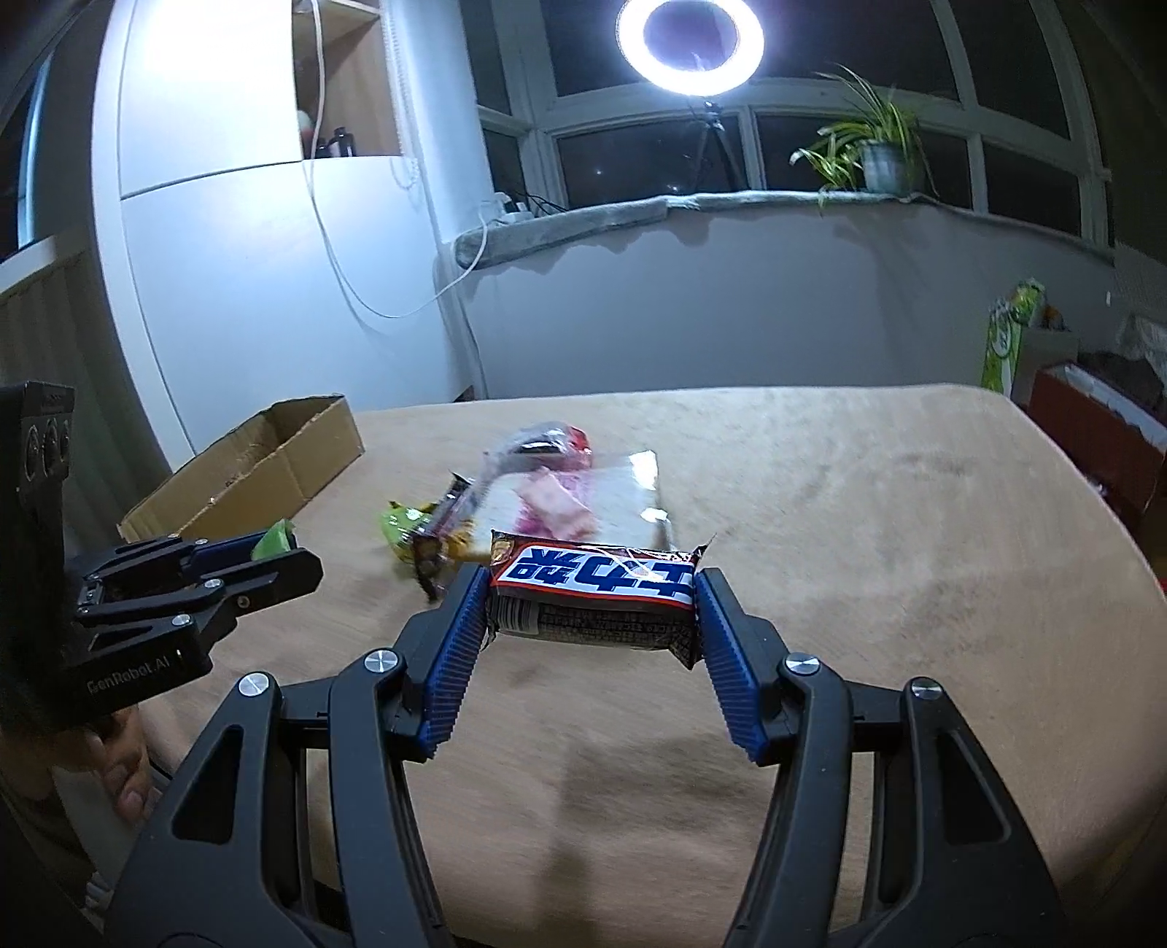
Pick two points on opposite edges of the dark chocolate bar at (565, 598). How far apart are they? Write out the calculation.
Actual size ~ 5.1 cm
Opposite edges: (489, 594), (694, 607)
Size in pixels = sqrt((694 - 489)**2 + (607 - 594)**2) = 205 px
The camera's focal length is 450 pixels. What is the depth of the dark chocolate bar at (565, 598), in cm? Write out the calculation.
Depth = focal length * actual size / size in pixels = 450 * 5.1 / 205 = 11.2 cm
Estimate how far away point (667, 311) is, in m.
0.77
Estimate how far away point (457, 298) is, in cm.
85.5
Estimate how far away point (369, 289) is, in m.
0.64
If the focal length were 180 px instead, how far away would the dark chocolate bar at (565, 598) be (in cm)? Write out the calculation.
Depth = focal length * actual size / size in pixels = 180 * 5.1 / 205 = 4.5 cm
